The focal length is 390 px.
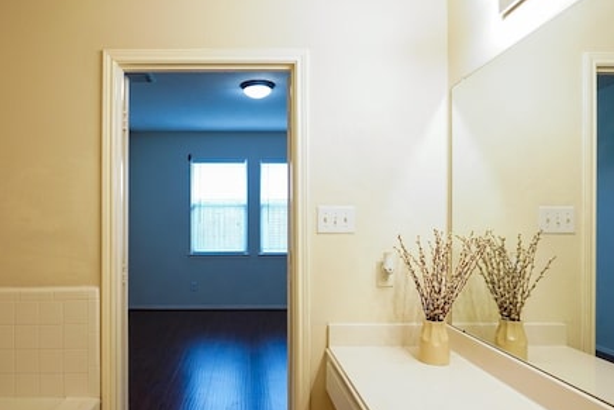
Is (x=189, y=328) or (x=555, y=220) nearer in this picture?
(x=555, y=220)

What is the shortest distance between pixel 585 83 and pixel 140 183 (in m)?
5.51

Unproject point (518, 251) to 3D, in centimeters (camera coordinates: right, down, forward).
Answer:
(70, 16, 135)

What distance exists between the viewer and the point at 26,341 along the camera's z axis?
1527mm

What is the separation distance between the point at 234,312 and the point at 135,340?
1.67 metres

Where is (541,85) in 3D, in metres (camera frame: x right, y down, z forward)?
(0.70, -0.35, 1.29)

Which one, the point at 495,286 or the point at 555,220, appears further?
the point at 495,286

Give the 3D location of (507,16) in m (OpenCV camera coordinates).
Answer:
(0.69, -0.64, 1.49)

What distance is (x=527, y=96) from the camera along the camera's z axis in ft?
4.47

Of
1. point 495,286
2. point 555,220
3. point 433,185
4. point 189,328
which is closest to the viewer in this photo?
point 555,220

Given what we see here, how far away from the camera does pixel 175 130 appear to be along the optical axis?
5.61m

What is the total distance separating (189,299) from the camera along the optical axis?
557 centimetres

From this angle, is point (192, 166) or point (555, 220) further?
point (192, 166)

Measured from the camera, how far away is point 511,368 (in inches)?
50.1

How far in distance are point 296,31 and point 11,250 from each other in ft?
4.99

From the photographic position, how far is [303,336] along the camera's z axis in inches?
64.3

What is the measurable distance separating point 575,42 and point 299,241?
108cm

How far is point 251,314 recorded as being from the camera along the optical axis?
5.40 metres

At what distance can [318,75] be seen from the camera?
175cm

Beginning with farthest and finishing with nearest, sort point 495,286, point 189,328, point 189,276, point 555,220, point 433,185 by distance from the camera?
point 189,276 > point 189,328 > point 433,185 > point 495,286 > point 555,220

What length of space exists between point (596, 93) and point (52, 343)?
203 cm

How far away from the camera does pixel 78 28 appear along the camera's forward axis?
1676 mm

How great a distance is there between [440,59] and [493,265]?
91cm
